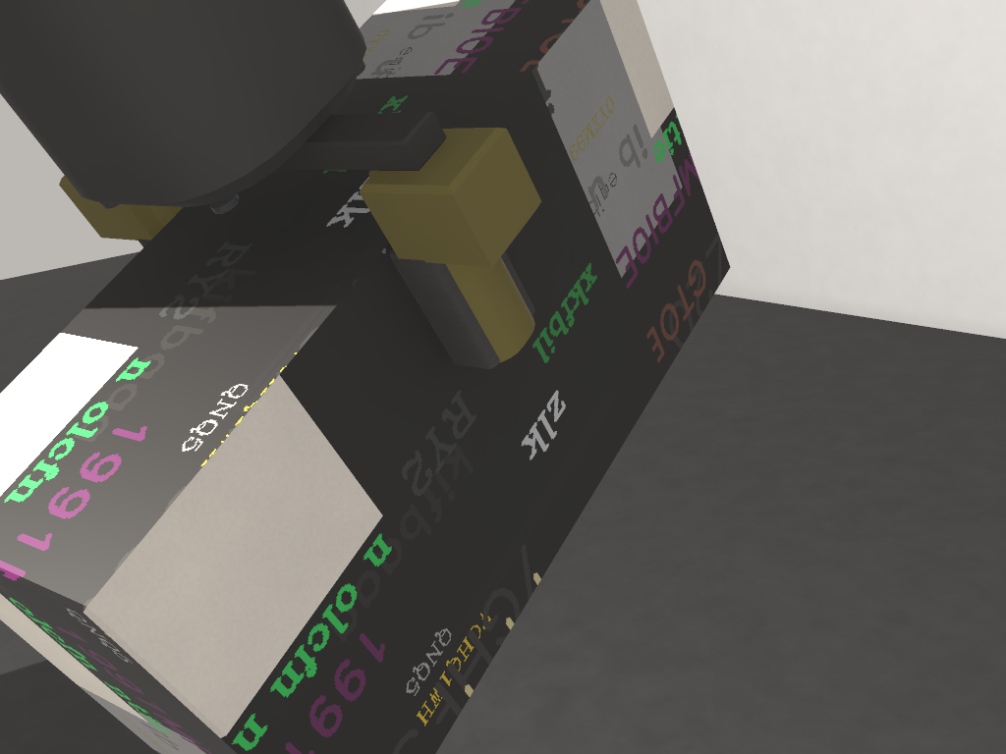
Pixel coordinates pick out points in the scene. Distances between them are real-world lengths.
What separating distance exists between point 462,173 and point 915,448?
87.50 inches

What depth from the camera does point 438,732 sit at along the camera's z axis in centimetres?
23.3

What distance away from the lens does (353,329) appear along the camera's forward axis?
200mm

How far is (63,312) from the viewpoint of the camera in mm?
4177

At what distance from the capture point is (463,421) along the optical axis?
22.7 centimetres

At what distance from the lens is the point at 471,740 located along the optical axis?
1562 millimetres

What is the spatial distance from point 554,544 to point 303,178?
0.315ft

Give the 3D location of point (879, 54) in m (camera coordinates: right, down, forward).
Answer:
(0.901, -0.772, 2.763)

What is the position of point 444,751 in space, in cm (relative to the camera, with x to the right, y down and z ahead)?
(-7.8, 50.2, 154.7)

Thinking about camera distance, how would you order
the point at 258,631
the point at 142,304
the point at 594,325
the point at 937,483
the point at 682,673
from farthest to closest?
the point at 937,483 > the point at 682,673 > the point at 594,325 > the point at 142,304 > the point at 258,631

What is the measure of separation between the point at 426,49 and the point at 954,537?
185.1cm

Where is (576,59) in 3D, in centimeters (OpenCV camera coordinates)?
(1.5, -6.6, 24.0)

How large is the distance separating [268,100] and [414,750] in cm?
12.7

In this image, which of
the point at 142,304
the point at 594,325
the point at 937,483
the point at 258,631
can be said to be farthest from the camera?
the point at 937,483

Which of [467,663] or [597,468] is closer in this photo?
[467,663]

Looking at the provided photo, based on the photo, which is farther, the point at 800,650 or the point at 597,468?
the point at 800,650

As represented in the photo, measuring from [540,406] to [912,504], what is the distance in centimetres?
193.7

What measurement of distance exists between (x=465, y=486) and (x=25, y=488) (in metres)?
0.081

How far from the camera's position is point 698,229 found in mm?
288

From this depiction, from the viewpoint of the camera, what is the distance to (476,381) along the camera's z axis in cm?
22.8

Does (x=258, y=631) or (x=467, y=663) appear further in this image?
(x=467, y=663)

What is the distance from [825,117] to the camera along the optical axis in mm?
2927

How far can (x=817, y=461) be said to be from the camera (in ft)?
7.355
